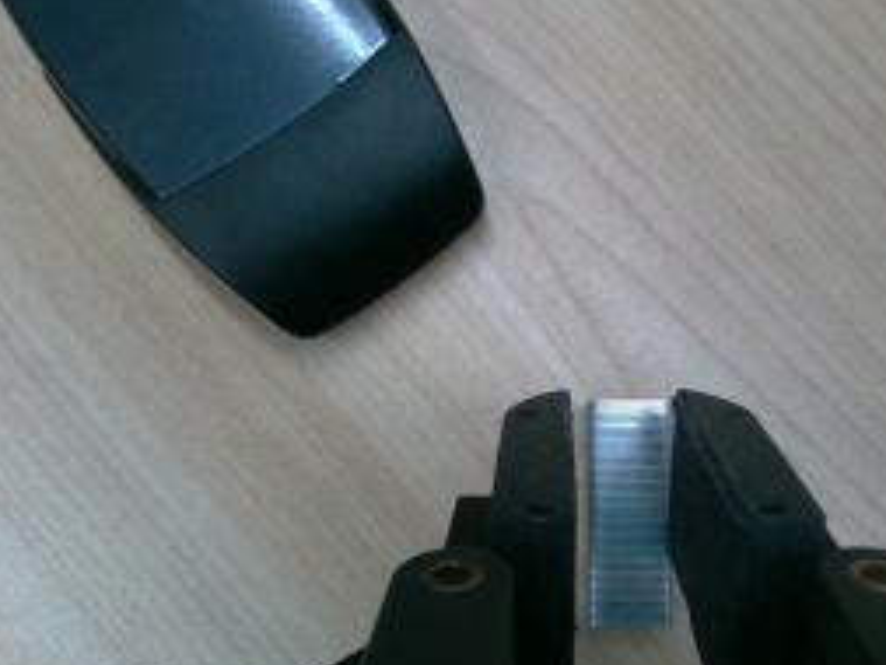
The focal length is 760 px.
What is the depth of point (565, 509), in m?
0.077
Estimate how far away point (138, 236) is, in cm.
12.7
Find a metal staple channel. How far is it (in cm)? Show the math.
Location: (628, 425)
Edge pixels: (630, 400), (630, 624)
Size in the image = 624 - 400 = 224 px
Actual size ≈ 3.2 cm
Distance = focal length × actual size / size in the image = 760 × 3.2 / 224 = 10.9 cm
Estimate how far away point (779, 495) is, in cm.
7.8
